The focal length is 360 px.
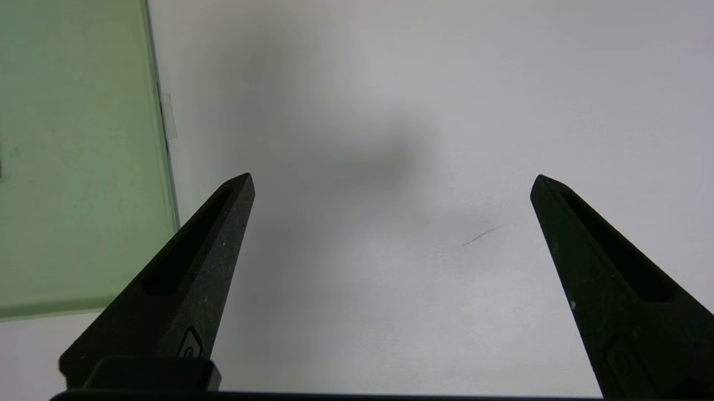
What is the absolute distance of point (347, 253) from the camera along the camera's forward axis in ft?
0.798

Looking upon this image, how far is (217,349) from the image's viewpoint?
251 mm

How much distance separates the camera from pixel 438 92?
23.5cm

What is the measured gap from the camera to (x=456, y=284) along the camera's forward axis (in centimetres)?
24.1

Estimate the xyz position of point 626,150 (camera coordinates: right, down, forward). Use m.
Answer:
(0.173, -0.034, 0.232)

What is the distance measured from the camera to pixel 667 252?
23.4 cm

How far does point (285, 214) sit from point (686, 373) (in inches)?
8.34

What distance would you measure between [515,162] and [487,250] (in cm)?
6.1

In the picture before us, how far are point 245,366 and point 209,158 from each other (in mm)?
146

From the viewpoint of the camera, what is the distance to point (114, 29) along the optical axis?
0.239m

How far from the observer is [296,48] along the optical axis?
23.7 cm

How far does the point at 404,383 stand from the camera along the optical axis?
0.808ft

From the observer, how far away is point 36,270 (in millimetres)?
251

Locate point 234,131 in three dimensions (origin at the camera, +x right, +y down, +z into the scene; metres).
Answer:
(-0.084, -0.048, 0.241)

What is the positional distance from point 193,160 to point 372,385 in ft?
0.643

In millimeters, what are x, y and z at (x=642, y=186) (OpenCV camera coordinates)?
(183, -10, 233)

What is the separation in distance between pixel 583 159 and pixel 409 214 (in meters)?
0.118

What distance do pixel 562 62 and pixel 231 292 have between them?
0.267 meters
